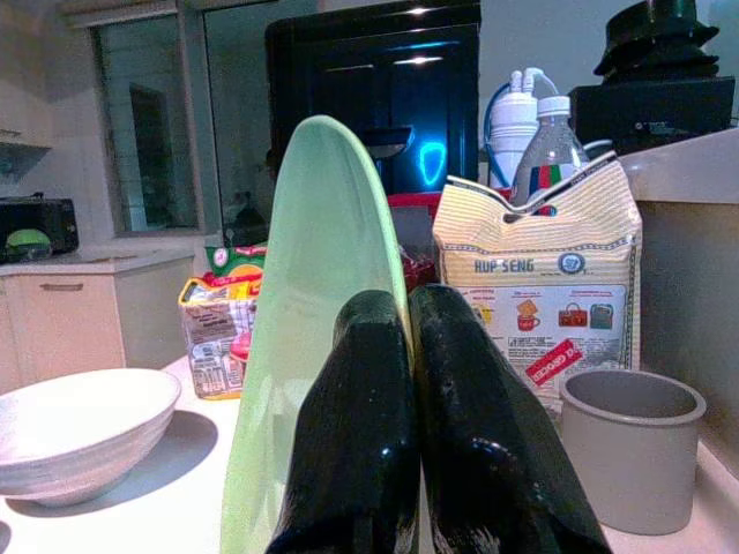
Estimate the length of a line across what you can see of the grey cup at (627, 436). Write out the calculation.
Real size ≈ 10.8 cm
Edges: (615, 529), (637, 370)
Size in pixels = √((637 − 615)² + (529 − 370)²) = 161 px
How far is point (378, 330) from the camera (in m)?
0.07
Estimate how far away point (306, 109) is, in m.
0.65
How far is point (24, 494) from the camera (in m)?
0.31
